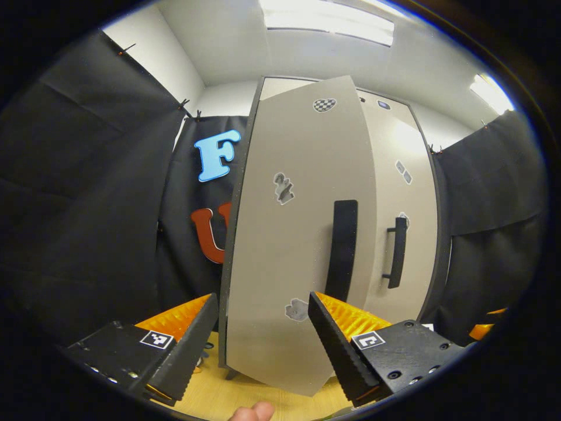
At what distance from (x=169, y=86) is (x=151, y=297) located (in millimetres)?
1760

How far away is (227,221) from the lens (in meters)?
0.879

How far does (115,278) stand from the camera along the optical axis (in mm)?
477

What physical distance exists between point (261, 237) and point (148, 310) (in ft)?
2.636

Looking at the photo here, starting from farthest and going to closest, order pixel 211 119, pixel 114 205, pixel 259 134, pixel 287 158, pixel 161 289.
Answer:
pixel 211 119 > pixel 161 289 > pixel 114 205 > pixel 259 134 > pixel 287 158

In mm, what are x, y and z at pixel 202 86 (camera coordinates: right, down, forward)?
(-852, -1627, 1558)

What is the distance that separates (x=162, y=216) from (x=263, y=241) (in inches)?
28.50

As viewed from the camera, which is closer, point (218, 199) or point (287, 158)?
point (287, 158)

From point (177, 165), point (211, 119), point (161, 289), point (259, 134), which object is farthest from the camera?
point (211, 119)

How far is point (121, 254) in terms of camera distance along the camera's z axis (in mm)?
530

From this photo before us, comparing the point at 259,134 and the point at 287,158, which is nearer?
the point at 287,158

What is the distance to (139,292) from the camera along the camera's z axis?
1.907ft

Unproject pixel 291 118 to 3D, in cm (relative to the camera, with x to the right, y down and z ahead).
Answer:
(2.8, -22.0, 35.3)

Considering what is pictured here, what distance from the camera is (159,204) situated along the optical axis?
2.583 feet

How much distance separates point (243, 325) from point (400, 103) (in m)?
0.842

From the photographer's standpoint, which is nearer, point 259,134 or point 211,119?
point 259,134

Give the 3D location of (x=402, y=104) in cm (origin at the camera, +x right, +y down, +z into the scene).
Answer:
(42.6, -40.3, 43.2)

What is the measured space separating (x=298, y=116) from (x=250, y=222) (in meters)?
0.268

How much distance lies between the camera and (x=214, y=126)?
0.997 meters

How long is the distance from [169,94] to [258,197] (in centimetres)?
98.4

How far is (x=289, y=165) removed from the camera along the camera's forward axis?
338 millimetres

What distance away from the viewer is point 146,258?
0.673 metres

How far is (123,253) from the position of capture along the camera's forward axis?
0.539 m
